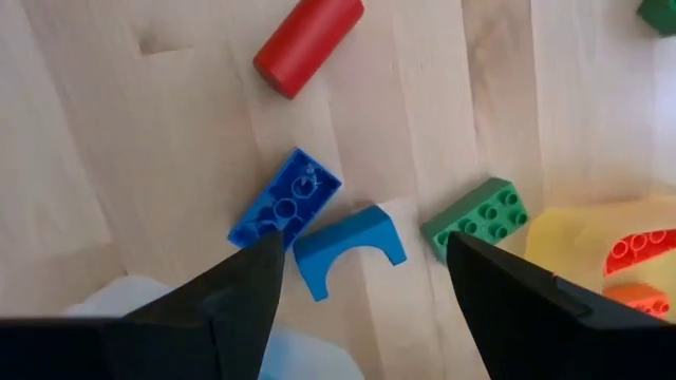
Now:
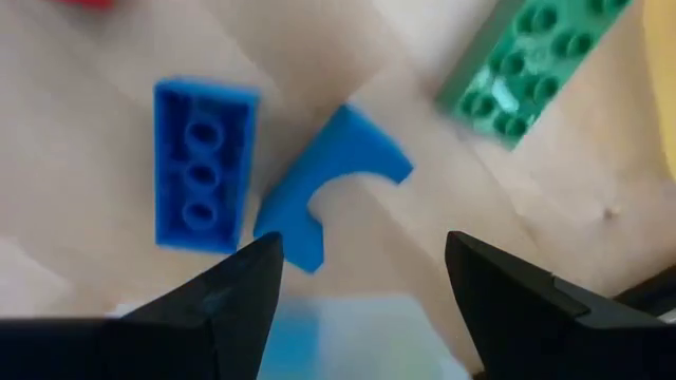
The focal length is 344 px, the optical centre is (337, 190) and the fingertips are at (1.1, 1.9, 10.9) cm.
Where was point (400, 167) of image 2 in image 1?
[399, 255]
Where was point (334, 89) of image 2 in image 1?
[371, 196]
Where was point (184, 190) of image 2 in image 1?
[268, 213]
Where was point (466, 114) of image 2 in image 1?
[439, 243]
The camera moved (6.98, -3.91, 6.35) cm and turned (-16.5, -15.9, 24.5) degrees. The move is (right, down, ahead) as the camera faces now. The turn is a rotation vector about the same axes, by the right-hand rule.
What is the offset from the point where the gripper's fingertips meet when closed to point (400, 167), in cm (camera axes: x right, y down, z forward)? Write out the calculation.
In image 1: (399, 255)
Lens distortion: small
With the camera's turn undone = (399, 255) rotated by (16.5, 15.9, -24.5) degrees = (505, 102)
Disparity in x = 505 - 400 = 105 px
Pixels from centre = 505 - 337 = 168 px
Depth = (focal length × move right - pixels from centre × move ahead) / disparity = (344 × 6.98 - 168 × 6.35) / 105 = (2401.12 - 1066.8) / 105 = 1334.32 / 105 = 12.7 cm
Right of the camera = (x - centre x) × depth / focal length = (400 - 337) × 12.7 / 344 = 2.3 cm
Down from the camera = (y - centre y) × depth / focal length = (167 - 190) × 12.7 / 344 = -0.8 cm
From the fingertips = (right, down, depth) - fingertips = (2.3, -0.8, 12.7) - (1.1, 1.9, 10.9) = (1.2, -2.7, 1.8) cm
Would closing now pinch that exact spot? no
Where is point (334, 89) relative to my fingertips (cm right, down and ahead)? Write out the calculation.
In image 1: (371, 196)
Lens distortion: small
With the camera's turn undone = (371, 196) rotated by (16.5, 15.9, -24.5) degrees = (451, 55)
Disparity in x = 451 - 334 = 117 px
Pixels from centre = 451 - 337 = 114 px
Depth = (focal length × move right - pixels from centre × move ahead) / disparity = (344 × 6.98 - 114 × 6.35) / 117 = (2401.12 - 723.9) / 117 = 1677.22 / 117 = 14.3 cm
Right of the camera = (x - centre x) × depth / focal length = (334 - 337) × 14.3 / 344 = -0.1 cm
Down from the camera = (y - centre y) × depth / focal length = (89 - 190) × 14.3 / 344 = -4.2 cm
From the fingertips = (right, down, depth) - fingertips = (-0.1, -4.2, 14.3) - (1.1, 1.9, 10.9) = (-1.2, -6.1, 3.4) cm
Would closing now pinch that exact spot? no
